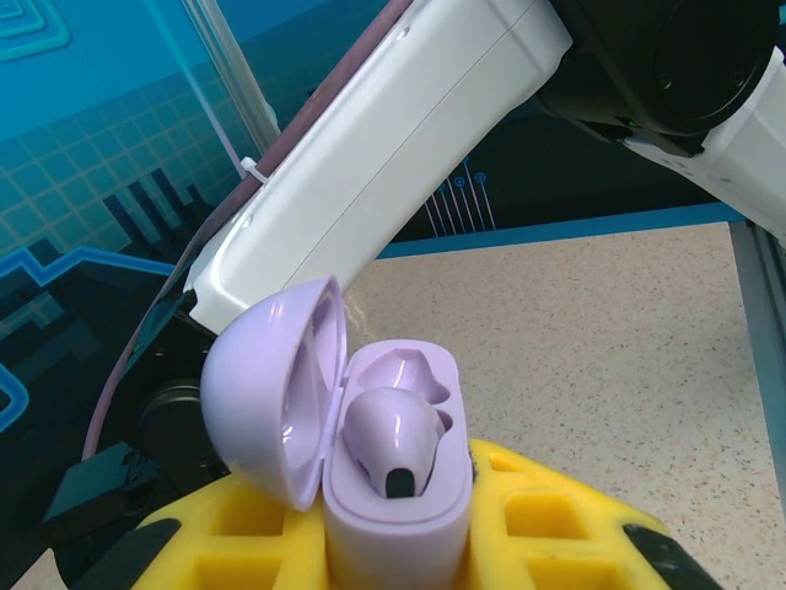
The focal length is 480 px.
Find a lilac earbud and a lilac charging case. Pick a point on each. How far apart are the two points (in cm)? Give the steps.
Lilac earbud: pixel (394, 430), depth: about 5.9 cm
Lilac charging case: pixel (279, 384), depth: about 5.9 cm
Offset across the image: about 1.5 cm
Depth offset = 5.9 - 5.9 = 0.0 cm
Straight-line distance = sqrt(offset across the image^2 + depth offset^2) = sqrt(1.5^2 + 0.0^2) = 1.5 cm
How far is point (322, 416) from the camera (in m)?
0.072
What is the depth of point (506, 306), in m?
0.616
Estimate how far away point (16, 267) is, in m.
0.554
